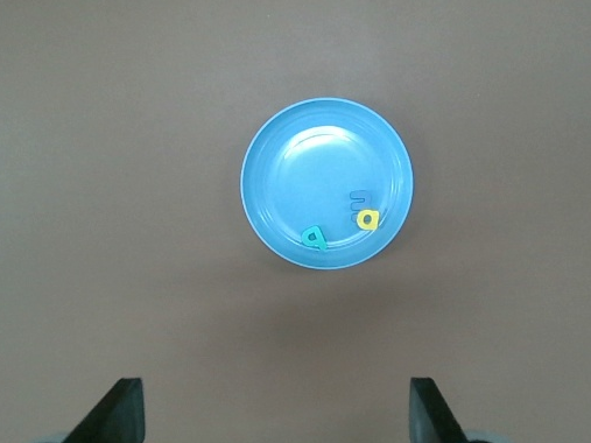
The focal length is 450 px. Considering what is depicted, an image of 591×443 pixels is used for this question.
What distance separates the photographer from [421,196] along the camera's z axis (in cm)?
53.8

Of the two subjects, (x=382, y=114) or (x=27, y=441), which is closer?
(x=382, y=114)

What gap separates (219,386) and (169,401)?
2.77 inches

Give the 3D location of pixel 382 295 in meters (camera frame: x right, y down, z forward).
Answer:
(0.109, 0.092, 0.558)

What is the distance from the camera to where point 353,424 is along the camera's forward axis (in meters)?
0.585

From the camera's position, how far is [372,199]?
0.534 m

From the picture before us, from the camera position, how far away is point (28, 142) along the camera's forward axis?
0.553 meters

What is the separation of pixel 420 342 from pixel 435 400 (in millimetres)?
460

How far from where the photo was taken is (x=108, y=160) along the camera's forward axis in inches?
21.70

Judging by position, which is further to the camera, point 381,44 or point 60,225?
point 60,225

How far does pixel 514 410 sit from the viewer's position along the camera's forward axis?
57.2cm

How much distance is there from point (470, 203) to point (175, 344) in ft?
1.337

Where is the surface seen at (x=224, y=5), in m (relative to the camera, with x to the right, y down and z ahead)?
(-0.082, -0.250, 0.518)

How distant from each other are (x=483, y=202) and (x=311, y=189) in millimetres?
206

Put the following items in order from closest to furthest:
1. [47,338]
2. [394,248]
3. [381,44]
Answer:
[381,44]
[394,248]
[47,338]

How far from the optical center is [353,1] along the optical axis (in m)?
0.510

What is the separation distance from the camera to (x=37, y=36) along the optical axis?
534 mm

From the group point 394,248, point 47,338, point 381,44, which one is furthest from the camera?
point 47,338

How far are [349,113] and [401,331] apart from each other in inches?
10.85

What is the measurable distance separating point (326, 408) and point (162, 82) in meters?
0.455

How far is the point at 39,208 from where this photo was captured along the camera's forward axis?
56.5cm

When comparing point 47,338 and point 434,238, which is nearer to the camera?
point 434,238

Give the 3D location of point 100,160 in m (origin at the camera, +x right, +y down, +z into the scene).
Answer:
(-0.236, -0.074, 0.552)
